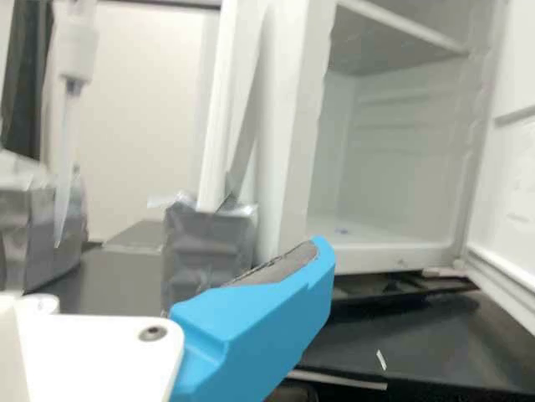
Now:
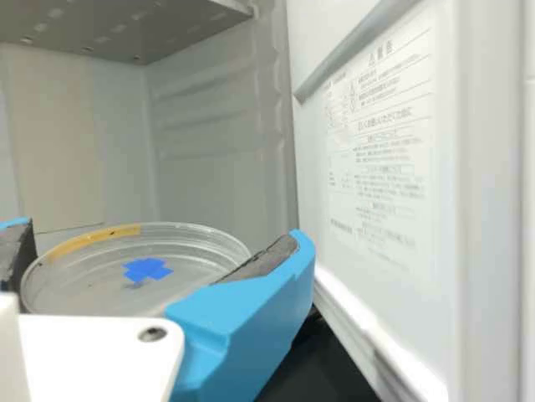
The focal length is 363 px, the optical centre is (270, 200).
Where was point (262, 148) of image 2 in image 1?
[448, 155]
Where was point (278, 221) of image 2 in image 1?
[450, 212]
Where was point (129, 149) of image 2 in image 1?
[331, 138]
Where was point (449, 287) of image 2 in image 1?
out of view
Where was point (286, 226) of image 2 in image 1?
[456, 217]
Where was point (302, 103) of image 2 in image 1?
[497, 127]
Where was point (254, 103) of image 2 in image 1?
[451, 119]
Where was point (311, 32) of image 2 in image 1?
[523, 81]
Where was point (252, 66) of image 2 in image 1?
[457, 92]
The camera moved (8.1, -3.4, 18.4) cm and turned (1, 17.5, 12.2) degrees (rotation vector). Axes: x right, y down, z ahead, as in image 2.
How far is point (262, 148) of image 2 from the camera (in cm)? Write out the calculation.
Same point in image 1: (448, 155)
Lens distortion: small
Corrected for the turn = (448, 155) rotated by (-1, -17.5, -12.2) degrees = (314, 143)
Disparity in x = 314 - 262 = 52 px
Pixels from centre = 314 - 270 = 44 px
Depth = (focal length · move right - pixels from centre · move ahead) / disparity = (363 · 8.1 - 44 · 18.4) / 52 = (2940.3 - 809.6) / 52 = 2130.7 / 52 = 41.0 cm
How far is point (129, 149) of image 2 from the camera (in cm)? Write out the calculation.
Same point in image 1: (331, 138)
Lens distortion: small
Corrected for the turn = (331, 138) rotated by (-1, -17.5, -12.2) degrees = (206, 145)
Disparity in x = 206 - 129 = 77 px
Pixels from centre = 206 - 270 = -64 px
Depth = (focal length · move right - pixels from centre · move ahead) / disparity = (363 · 8.1 - (-64) · 18.4) / 77 = (2940.3 - (-1177.6)) / 77 = 4117.9 / 77 = 53.5 cm
